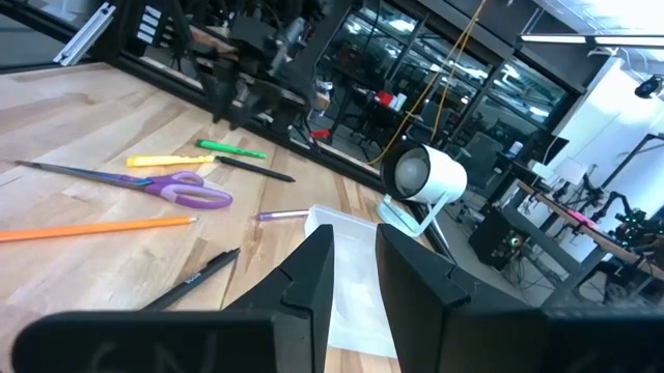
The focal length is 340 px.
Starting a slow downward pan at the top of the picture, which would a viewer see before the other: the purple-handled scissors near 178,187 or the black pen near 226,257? the purple-handled scissors
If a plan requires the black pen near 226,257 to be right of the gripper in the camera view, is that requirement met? no
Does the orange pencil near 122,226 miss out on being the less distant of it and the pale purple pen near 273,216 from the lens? no
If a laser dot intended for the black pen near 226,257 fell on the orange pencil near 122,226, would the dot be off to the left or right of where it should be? left
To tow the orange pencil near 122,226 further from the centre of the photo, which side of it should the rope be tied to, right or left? left
